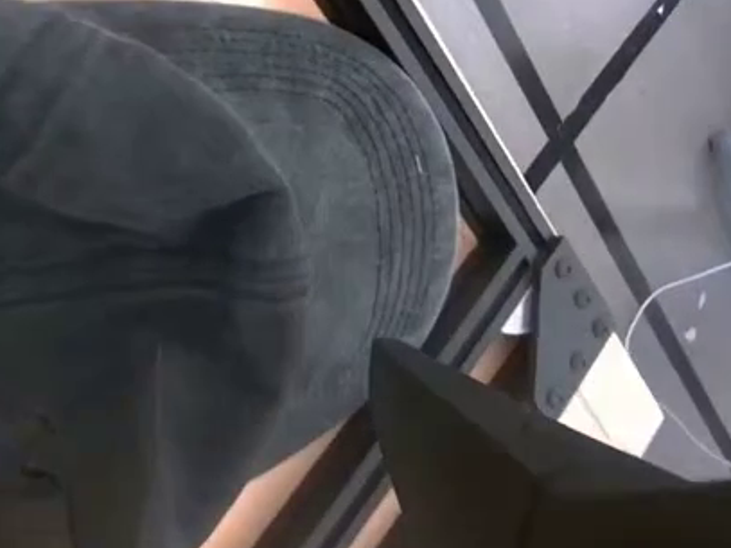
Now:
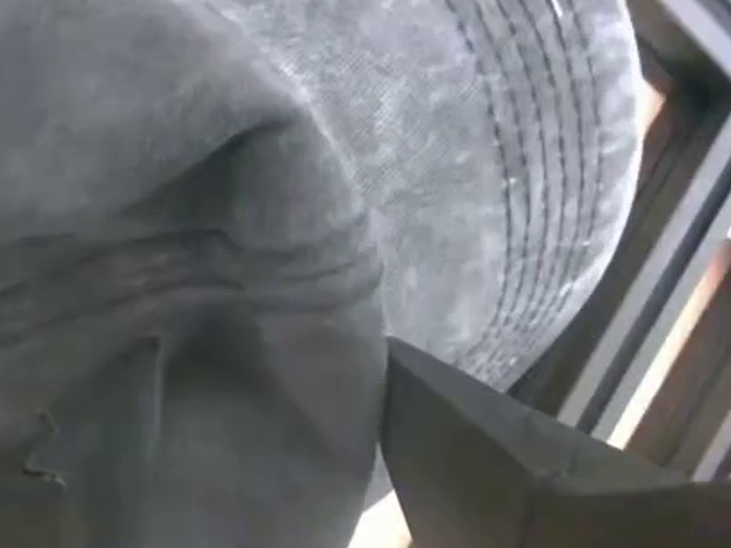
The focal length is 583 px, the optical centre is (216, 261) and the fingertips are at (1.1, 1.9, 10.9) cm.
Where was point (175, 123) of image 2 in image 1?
[224, 179]
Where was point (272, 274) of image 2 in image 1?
[244, 278]
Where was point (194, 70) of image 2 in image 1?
[239, 155]
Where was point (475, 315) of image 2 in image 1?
[351, 341]
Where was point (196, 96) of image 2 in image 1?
[238, 168]
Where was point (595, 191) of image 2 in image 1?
[427, 280]
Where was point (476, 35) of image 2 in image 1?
[376, 172]
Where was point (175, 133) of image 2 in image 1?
[222, 185]
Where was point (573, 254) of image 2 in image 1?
[410, 317]
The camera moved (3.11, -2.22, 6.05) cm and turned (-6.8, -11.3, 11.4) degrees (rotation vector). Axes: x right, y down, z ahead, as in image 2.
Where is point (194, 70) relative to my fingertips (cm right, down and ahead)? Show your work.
Match in image 1: (239, 155)
Lens distortion: small
Corrected for the turn = (239, 155) rotated by (6.8, 11.3, -11.4) degrees = (328, 64)
Parallax in x = 328 − 194 = 134 px
Pixels from centre = 328 − 216 = 112 px
Depth = (focal length × move right − pixels from centre × move ahead) / parallax = (583 × 3.11 − 112 × 6.05) / 134 = (1813.13 − 677.6) / 134 = 1135.53 / 134 = 8.5 cm
Right of the camera = (x − centre x) × depth / focal length = (194 − 216) × 8.5 / 583 = -0.3 cm
Down from the camera = (y − centre y) × depth / focal length = (70 − 261) × 8.5 / 583 = -2.8 cm
Offset = (right, down, depth) − fingertips = (-0.3, -2.8, 8.5) − (1.1, 1.9, 10.9) = (-1.4, -4.7, -2.4) cm
If I closed now, would that point be between the fingertips? no
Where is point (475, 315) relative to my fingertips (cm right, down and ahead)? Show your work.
Match in image 1: (351, 341)
Lens distortion: small
Corrected for the turn = (351, 341) rotated by (6.8, 11.3, -11.4) degrees = (485, 233)
Parallax in y = 233 − 315 = -82 px
Pixels from centre = 233 − 261 = -28 px
Depth = (focal length × move down − pixels from centre × move ahead) / parallax = (583 × (-2.22) − (-28) × 6.05) / (-82) = (-1294.26 − (-169.4)) / (-82) = -1124.86 / (-82) = 13.7 cm
Right of the camera = (x − centre x) × depth / focal length = (475 − 216) × 13.7 / 583 = 6.1 cm
Down from the camera = (y − centre y) × depth / focal length = (315 − 261) × 13.7 / 583 = 1.3 cm
Offset = (right, down, depth) − fingertips = (6.1, 1.3, 13.7) − (1.1, 1.9, 10.9) = (5.0, -0.6, 2.8) cm
If I closed now, would that point be between the fingertips? no
